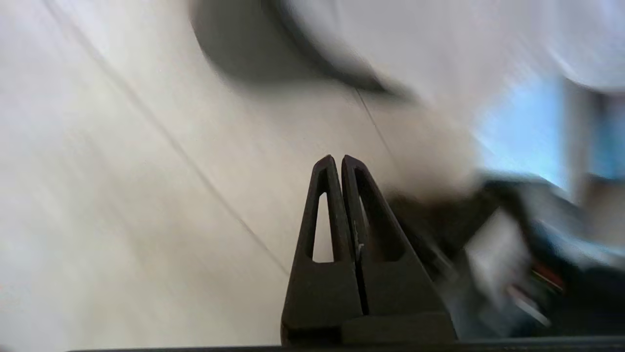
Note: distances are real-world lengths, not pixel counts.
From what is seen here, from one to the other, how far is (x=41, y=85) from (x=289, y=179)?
35.1 cm

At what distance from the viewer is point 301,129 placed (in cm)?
55.5

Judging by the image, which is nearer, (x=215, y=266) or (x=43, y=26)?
(x=43, y=26)

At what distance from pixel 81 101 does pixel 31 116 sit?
0.052m

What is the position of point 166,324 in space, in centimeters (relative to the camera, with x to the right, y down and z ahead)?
(-22.2, 22.4, 48.8)

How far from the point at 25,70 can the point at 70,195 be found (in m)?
0.149

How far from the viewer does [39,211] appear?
1.264 ft

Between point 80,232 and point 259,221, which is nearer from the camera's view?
point 80,232

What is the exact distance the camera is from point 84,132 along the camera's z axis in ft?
1.290

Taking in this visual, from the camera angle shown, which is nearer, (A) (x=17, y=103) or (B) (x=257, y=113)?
(A) (x=17, y=103)

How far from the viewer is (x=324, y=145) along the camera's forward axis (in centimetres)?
58.8

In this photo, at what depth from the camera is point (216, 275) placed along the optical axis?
20.37 inches

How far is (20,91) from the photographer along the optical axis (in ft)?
1.168

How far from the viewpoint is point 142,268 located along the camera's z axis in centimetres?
45.7

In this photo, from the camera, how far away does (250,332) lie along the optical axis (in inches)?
22.38

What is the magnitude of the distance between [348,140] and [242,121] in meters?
0.218

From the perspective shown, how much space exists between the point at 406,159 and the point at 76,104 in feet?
1.969

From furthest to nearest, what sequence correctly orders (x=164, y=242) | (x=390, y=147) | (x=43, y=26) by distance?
(x=390, y=147) → (x=164, y=242) → (x=43, y=26)

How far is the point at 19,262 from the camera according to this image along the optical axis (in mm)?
385

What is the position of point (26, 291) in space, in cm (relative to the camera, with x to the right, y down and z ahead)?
(-35.2, 13.8, 39.4)

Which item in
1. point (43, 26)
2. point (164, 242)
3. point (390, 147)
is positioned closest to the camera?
point (43, 26)

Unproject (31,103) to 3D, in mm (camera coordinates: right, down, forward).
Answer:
(-318, -86, 362)

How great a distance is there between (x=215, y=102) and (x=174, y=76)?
6.4 cm
